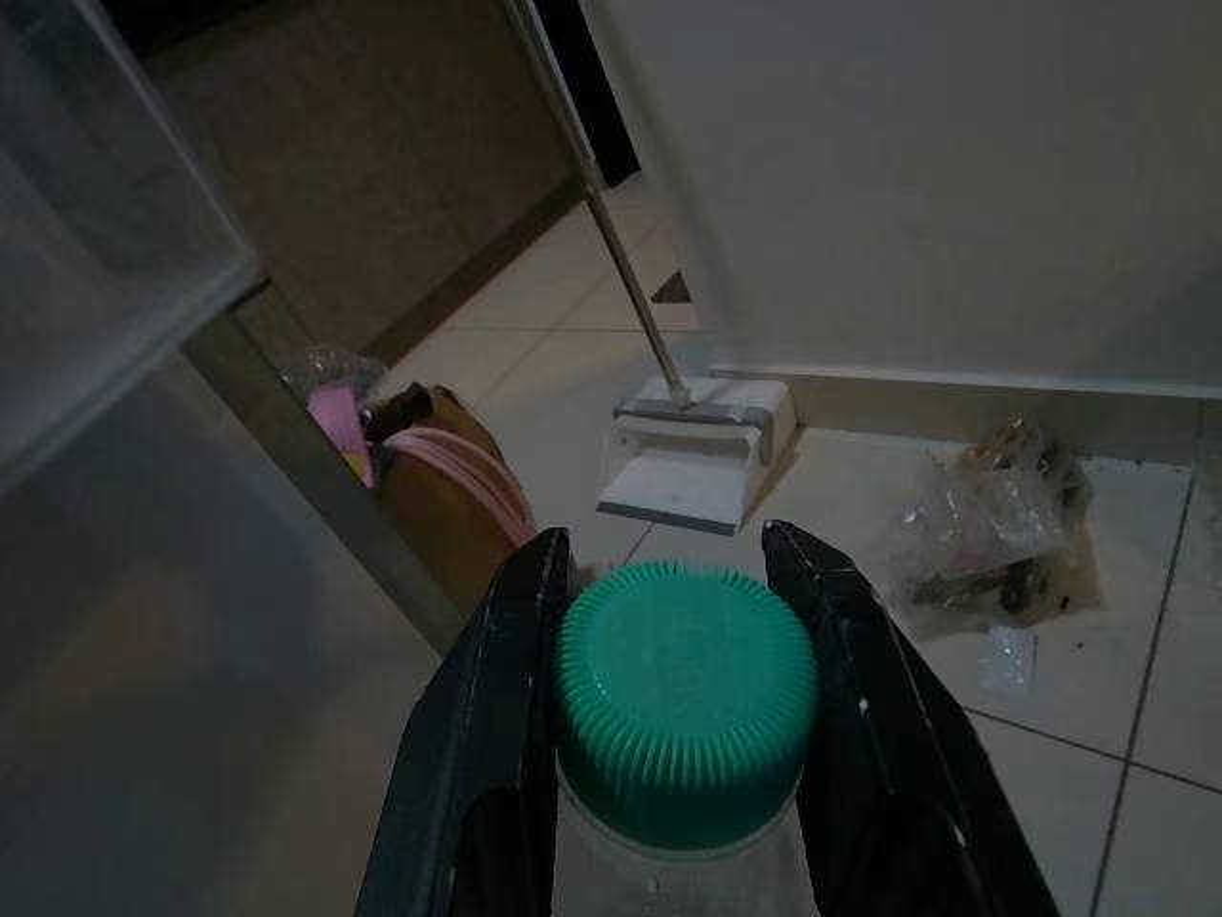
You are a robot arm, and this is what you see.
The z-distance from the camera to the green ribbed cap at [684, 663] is 3.0 inches.
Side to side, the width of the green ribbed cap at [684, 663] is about 1.0 inches.
